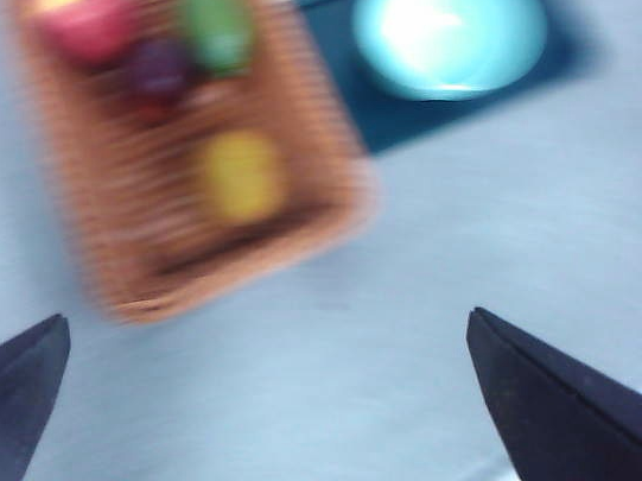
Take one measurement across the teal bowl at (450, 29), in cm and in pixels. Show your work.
Physical size ≈ 18.1 cm
Opposite edges: (354, 38), (544, 17)
Size in pixels = √((544 - 354)² + (38 - 17)²) = 191 px
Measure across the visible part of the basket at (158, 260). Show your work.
Physical size ≈ 23.9 cm
Opposite edges: (49, 156), (320, 65)
Size in pixels = √((320 - 49)² + (156 - 65)²) = 286 px
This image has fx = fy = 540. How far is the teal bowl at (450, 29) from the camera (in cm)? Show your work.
Distance = focal length × physical size / size in pixels = 540 × 18.1 / 191 = 51.2 cm
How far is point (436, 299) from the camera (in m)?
0.420
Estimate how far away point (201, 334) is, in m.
0.402
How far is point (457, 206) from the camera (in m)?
0.446
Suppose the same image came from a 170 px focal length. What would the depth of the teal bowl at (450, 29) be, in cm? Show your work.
Distance = focal length × physical size / size in pixels = 170 × 18.1 / 191 = 16.1 cm
